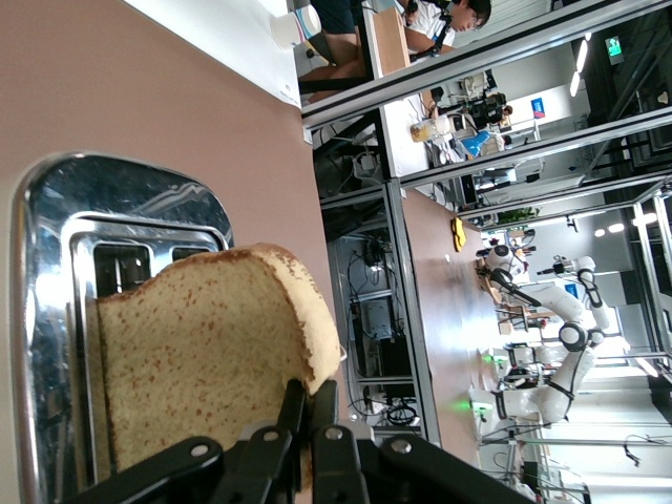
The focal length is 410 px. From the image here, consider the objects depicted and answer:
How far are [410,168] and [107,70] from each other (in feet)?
4.104

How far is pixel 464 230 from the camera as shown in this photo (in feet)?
8.019

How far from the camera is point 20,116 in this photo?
1.150 feet

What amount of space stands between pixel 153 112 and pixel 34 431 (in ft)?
1.337

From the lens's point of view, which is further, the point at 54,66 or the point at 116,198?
the point at 54,66

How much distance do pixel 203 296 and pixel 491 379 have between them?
2.552 metres

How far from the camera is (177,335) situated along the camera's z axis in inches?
6.89

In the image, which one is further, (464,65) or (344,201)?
(344,201)

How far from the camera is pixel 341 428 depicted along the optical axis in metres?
0.119

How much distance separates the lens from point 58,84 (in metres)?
0.385

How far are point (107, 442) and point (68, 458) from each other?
16mm

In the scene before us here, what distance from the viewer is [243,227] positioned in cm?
59.5

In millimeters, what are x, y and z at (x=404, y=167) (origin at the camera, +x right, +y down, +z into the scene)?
(245, -319, 1503)

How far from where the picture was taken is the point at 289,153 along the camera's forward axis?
2.464ft

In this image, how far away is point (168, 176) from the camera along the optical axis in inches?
10.21

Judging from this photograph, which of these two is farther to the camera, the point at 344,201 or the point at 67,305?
the point at 344,201

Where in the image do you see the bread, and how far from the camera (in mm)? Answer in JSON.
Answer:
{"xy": [205, 358], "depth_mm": 168}

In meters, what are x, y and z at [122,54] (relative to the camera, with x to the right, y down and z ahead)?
(-0.246, -0.227, 0.457)
